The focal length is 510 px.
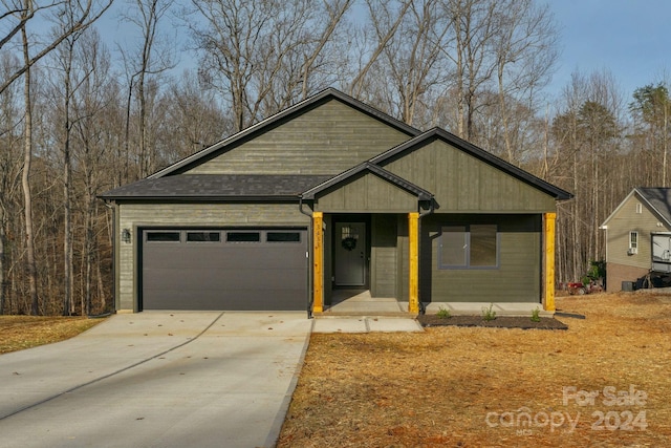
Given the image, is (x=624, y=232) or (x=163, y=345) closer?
(x=163, y=345)

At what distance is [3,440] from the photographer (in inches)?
210

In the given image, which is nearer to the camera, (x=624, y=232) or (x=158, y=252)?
(x=158, y=252)

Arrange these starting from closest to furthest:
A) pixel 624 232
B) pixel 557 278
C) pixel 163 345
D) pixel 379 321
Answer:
pixel 163 345 → pixel 379 321 → pixel 624 232 → pixel 557 278

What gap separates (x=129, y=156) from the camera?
3269cm

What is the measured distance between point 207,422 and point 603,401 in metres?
5.01

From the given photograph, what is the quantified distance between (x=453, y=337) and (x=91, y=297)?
2762cm

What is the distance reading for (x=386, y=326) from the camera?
11.6 metres

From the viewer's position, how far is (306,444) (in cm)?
523

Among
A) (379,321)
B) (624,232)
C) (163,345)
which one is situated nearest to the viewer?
(163,345)

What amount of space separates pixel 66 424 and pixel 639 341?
10617 millimetres

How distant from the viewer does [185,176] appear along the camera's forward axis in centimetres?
1499

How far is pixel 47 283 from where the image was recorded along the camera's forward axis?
29.2 m

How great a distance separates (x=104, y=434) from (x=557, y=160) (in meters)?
31.8

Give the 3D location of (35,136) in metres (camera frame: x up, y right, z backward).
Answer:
(4.85, -16.75, -28.42)

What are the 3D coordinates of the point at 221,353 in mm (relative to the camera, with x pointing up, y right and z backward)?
(-2374, -2094, -9383)

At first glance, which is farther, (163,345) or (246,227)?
(246,227)

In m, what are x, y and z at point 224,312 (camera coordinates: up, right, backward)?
(-2.33, -2.92, -13.48)

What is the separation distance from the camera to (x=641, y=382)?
7555mm

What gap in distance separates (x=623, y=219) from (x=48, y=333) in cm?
3085

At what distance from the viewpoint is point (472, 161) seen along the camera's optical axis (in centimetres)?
1309

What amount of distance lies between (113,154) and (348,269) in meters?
22.1

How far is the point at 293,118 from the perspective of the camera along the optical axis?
605 inches
